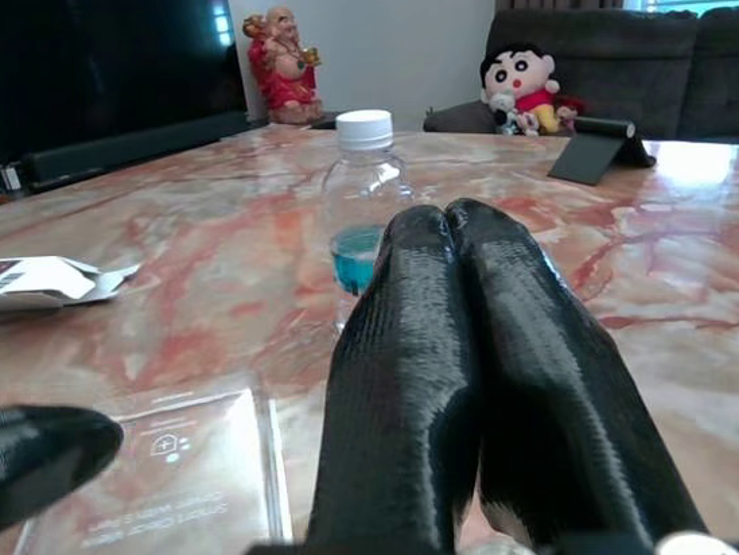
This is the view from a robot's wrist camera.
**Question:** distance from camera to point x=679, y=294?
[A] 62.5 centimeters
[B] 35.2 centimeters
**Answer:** B

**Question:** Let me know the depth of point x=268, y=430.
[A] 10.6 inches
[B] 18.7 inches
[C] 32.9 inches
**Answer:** A

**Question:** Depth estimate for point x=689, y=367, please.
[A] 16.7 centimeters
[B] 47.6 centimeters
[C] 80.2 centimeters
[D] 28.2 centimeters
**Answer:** D

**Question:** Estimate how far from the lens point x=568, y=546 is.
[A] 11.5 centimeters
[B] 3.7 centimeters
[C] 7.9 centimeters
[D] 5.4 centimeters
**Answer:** D

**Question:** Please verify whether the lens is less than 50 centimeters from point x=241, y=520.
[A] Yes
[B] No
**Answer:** A

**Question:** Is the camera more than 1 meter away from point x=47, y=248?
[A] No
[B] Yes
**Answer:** A

